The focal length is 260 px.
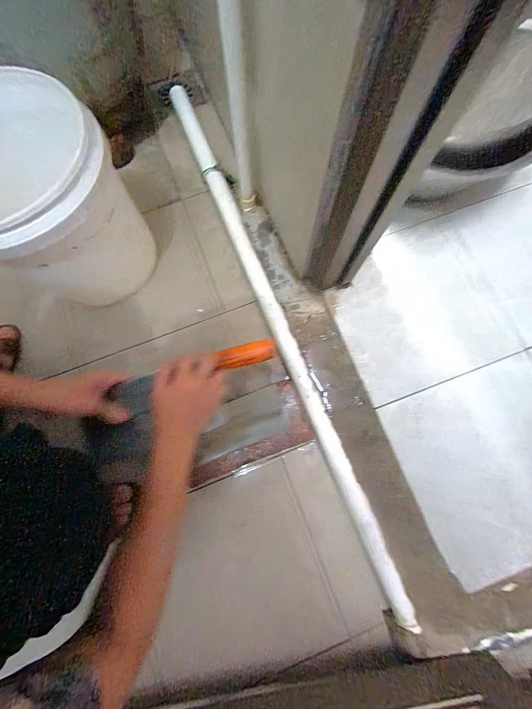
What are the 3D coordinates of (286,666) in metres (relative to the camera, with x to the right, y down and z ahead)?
(0.031, 0.477, 0.393)

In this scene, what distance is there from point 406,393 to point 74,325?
0.660m

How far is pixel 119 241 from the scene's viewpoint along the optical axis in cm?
43.0

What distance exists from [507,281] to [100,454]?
2.505 ft

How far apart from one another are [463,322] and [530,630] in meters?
0.477

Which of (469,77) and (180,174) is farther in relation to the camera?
(180,174)

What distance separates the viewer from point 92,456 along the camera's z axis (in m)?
0.322

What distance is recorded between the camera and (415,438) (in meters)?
0.446

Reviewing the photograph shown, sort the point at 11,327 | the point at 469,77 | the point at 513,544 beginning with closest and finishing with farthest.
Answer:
the point at 469,77
the point at 513,544
the point at 11,327

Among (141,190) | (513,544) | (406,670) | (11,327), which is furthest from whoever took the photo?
(141,190)

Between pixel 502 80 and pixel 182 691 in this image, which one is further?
pixel 182 691

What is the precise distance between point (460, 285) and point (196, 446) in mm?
566

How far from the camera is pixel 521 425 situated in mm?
444

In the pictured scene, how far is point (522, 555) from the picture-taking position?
410mm

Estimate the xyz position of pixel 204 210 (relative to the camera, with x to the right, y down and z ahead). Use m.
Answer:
(-0.143, -0.332, 0.596)

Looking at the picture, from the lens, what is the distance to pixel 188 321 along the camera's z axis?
1.762 feet

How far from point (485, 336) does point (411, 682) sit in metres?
0.540

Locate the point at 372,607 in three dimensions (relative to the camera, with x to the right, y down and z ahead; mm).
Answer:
(171, 408, 415)

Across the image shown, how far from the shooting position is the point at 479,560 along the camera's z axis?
1.340 feet

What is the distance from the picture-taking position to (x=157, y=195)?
59.0 cm

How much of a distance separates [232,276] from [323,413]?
0.344 m

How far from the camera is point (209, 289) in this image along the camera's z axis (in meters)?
0.562

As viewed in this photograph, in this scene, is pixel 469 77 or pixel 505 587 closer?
pixel 469 77
